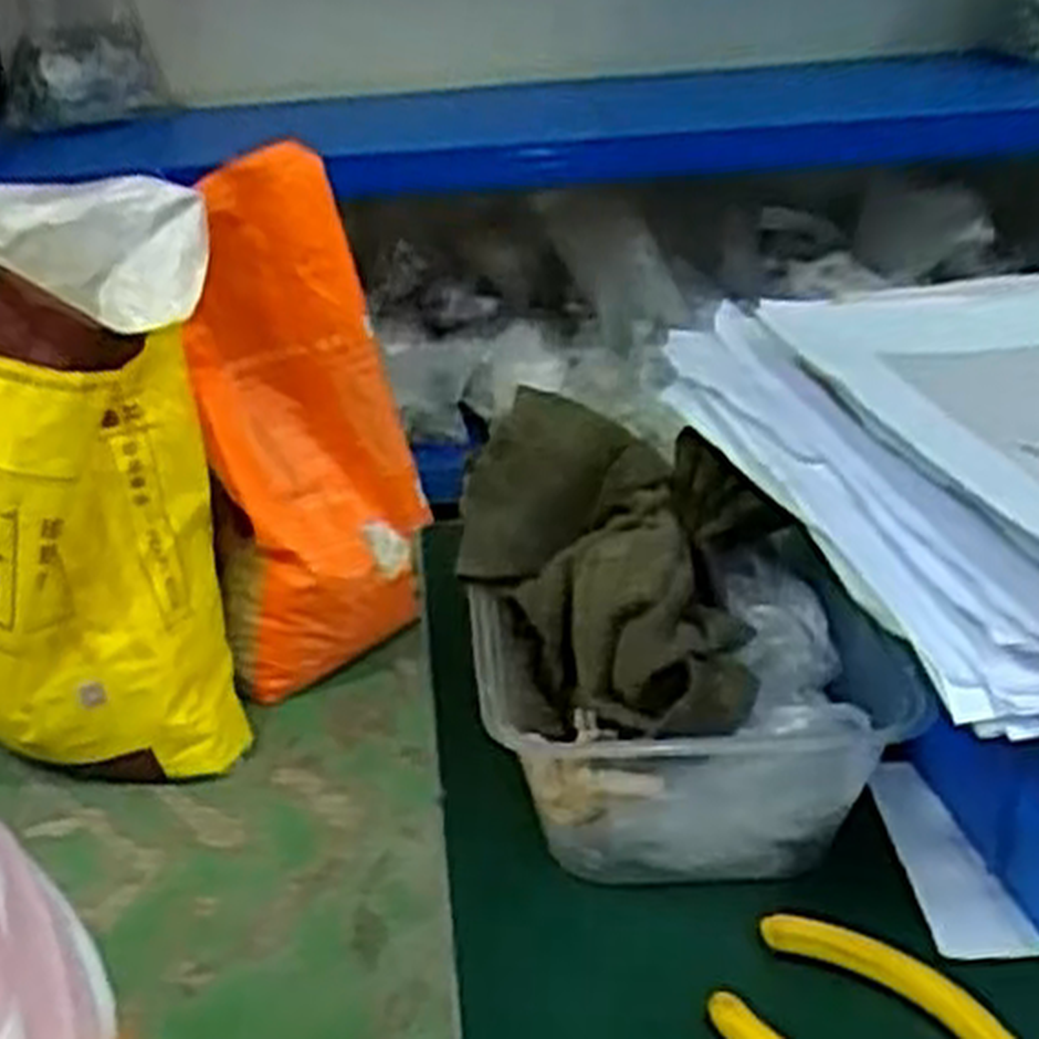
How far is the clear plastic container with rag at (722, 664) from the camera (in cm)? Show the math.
Endpoints: (685, 430), (685, 884)
Actual size: about 13.0 cm
Apparent size = 884 - 430 = 454 px
Focal length: about 1400 px
Depth = focal length * actual size / apparent size = 1400 * 13.0 / 454 = 40.1 cm
